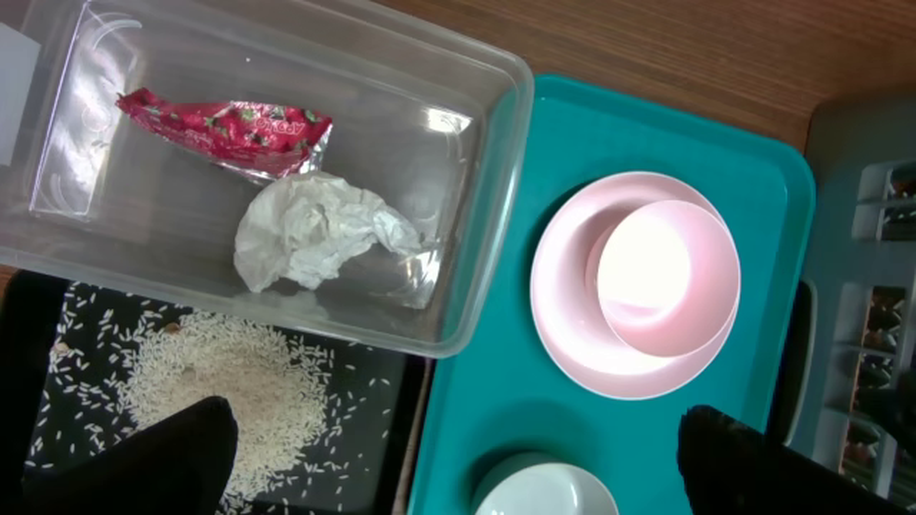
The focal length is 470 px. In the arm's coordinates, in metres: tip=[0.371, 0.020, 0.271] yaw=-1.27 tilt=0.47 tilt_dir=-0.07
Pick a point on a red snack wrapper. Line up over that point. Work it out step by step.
Red snack wrapper: at (262, 138)
Going straight down, the gripper lands at: (394, 295)
Error right in the image ≈ -0.096 m
Error up in the image ≈ 0.113 m
Image right, in the arm's axes = (cos(yaw), sin(yaw)) = (cos(-1.27), sin(-1.27)) = (0.296, -0.955)
Image up, in the arm's axes = (-sin(yaw), cos(yaw)) = (0.955, 0.296)
Move = error right × image right + error up × image up = -0.096 × (0.296, -0.955) + 0.113 × (0.955, 0.296) = (0.079, 0.125) m
New position = tip + move = (0.371, 0.020) + (0.079, 0.125) = (0.450, 0.145) m
Length of the move = √(0.079² + 0.125²) = 0.148 m
Lined up already (within 0.02 m)? 0.148 ≥ 0.02, so no
